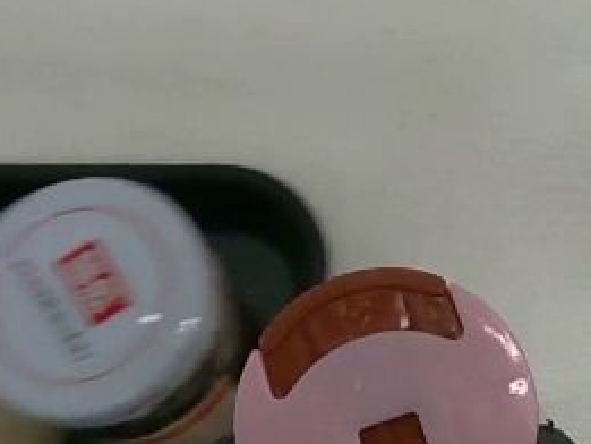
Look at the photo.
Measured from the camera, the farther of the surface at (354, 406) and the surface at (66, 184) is the surface at (66, 184).
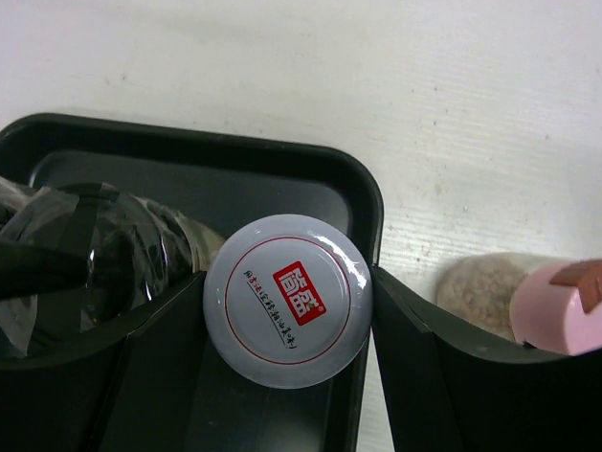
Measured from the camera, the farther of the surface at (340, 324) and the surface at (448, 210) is the surface at (448, 210).
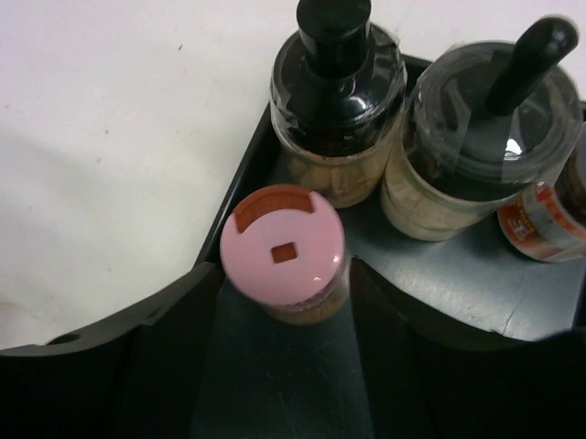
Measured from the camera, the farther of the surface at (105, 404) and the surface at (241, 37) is the surface at (241, 37).
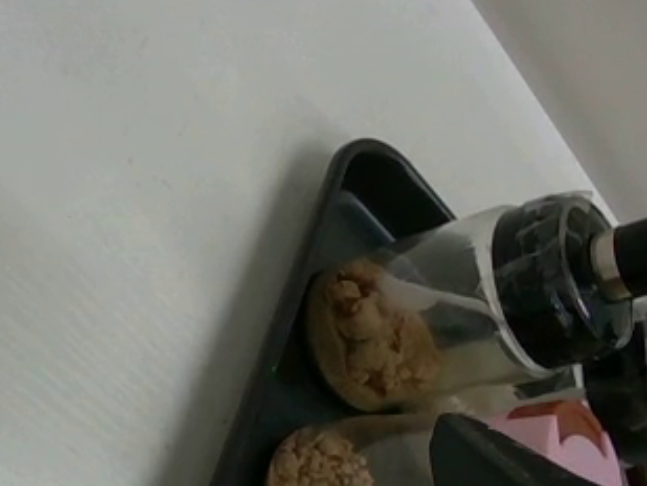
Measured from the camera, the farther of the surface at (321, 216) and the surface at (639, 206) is the surface at (639, 206).
